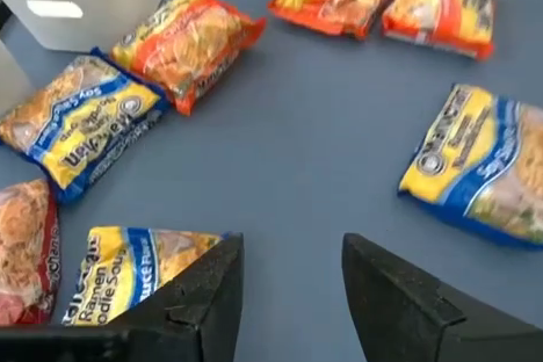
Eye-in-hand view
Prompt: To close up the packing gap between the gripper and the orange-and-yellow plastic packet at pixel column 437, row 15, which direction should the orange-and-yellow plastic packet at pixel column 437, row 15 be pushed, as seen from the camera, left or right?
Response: left

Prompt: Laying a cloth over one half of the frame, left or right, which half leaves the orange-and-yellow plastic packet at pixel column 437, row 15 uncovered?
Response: left

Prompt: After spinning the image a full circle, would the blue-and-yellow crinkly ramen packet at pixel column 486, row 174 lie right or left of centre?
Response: right

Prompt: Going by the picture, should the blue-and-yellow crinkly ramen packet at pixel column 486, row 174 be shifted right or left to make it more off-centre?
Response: right

